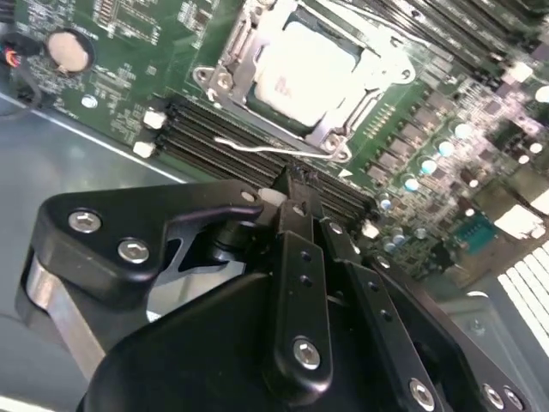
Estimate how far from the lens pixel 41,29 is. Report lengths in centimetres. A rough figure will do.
18 cm

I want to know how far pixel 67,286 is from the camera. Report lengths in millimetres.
67 mm

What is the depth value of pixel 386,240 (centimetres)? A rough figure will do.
24 cm

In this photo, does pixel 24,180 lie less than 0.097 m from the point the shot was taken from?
No

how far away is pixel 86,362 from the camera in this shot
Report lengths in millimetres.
65 mm

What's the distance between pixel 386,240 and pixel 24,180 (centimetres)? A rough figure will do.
22 cm

